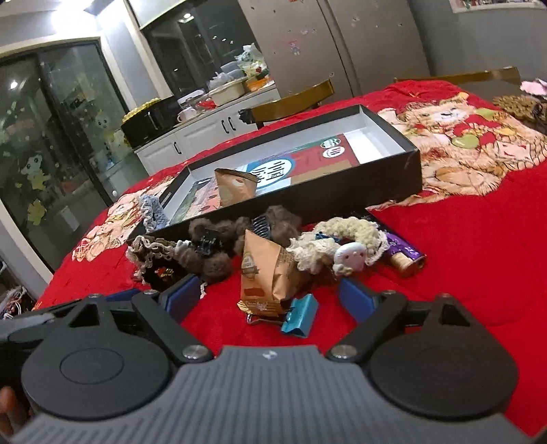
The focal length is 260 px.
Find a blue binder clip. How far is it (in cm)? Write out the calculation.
Pixel: (299, 319)
Edges: (288, 311), (314, 319)
Size in pixels = sqrt((314 - 288)^2 + (319 - 311)^2) = 27 px
Actual size ≈ 1.6 cm
Depth = focal length * actual size / size in pixels = 260 * 1.6 / 27 = 15.4 cm
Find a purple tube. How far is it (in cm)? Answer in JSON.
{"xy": [407, 254], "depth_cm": 14.7}
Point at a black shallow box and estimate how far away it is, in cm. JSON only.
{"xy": [393, 167], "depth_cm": 19.0}
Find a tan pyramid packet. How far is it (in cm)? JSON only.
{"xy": [270, 273], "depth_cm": 14.5}
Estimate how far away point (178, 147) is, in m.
1.948
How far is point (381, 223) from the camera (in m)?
0.182
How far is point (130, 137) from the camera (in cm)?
193.8
